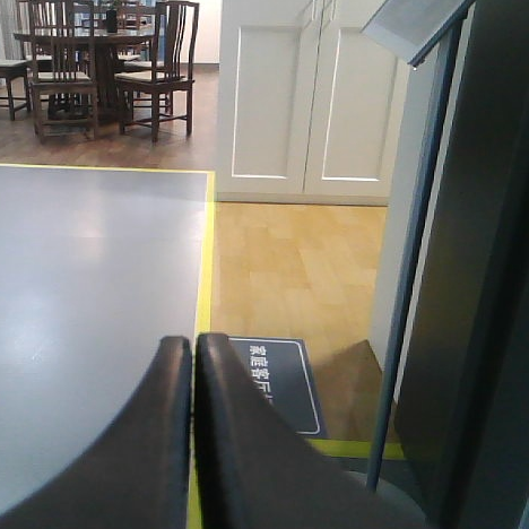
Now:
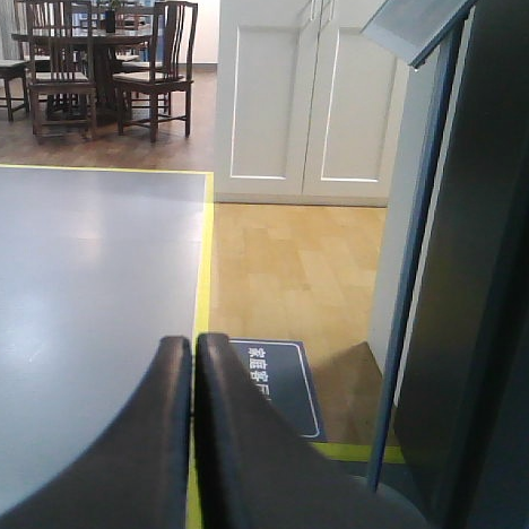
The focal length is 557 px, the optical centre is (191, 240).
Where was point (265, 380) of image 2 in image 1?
[266, 377]
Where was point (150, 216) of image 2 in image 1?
[152, 215]
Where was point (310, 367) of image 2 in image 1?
[311, 365]
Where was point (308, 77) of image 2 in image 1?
[309, 76]
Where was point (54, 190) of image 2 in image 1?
[56, 189]
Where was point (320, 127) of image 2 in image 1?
[321, 126]
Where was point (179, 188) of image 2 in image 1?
[180, 187]
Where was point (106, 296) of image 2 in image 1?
[108, 295]
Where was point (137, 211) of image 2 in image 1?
[138, 211]
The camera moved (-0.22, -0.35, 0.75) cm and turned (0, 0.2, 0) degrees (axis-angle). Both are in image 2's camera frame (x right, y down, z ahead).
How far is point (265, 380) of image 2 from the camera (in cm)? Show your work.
Match in image 1: (266, 377)
Lens distortion: small
Corrected for the turn = (266, 377) rotated by (0, -0.2, 0) degrees = (264, 377)
Disparity in y = 377 - 380 = -3 px, too small to triangulate
Estimated depth: about 168.1 cm
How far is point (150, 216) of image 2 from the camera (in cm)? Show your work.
Match in image 1: (152, 215)
Lens distortion: small
Corrected for the turn = (152, 215) rotated by (0, -0.2, 0) degrees = (150, 215)
Disparity in y = 215 - 216 = -1 px, too small to triangulate
Estimated depth: about 279.4 cm
